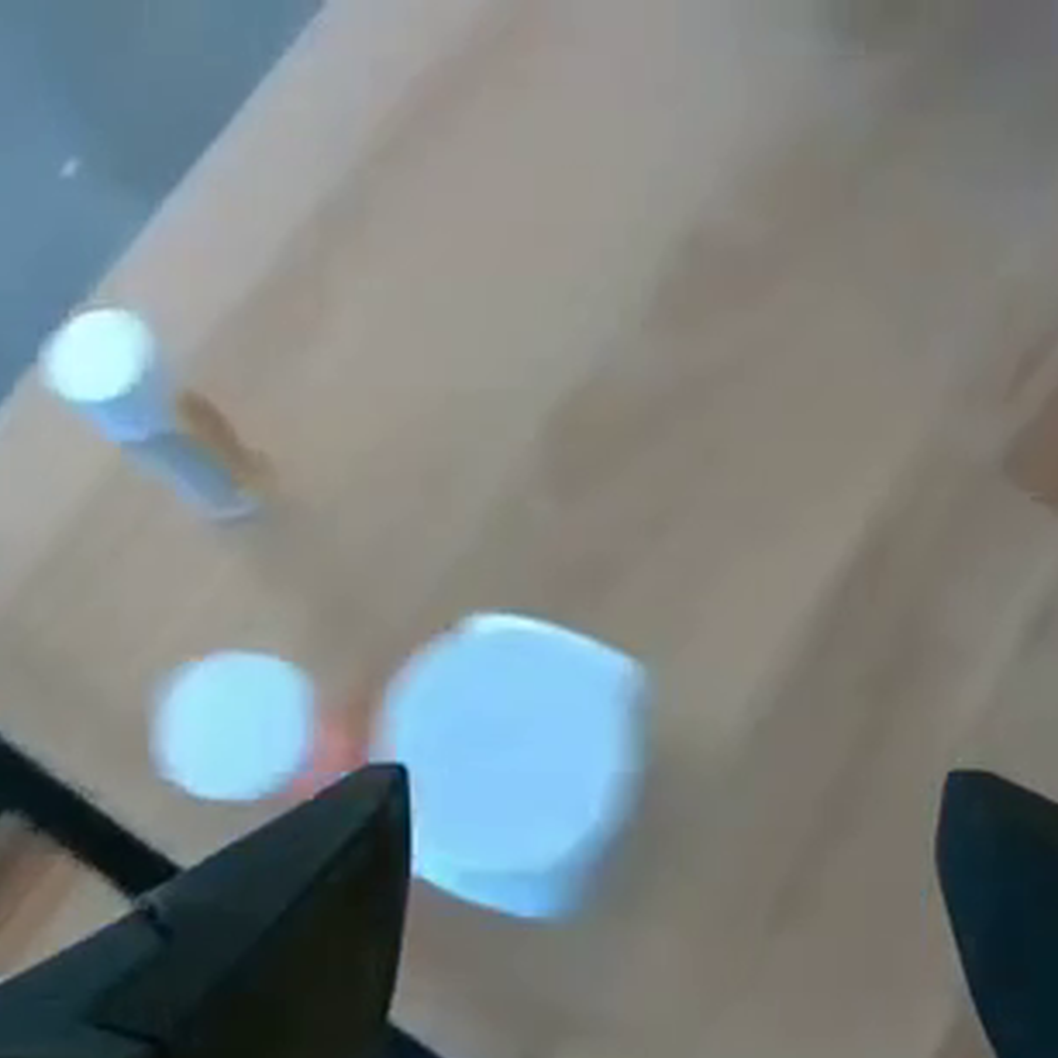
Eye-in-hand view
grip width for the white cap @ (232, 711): 3 cm
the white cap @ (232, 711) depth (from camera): 20 cm
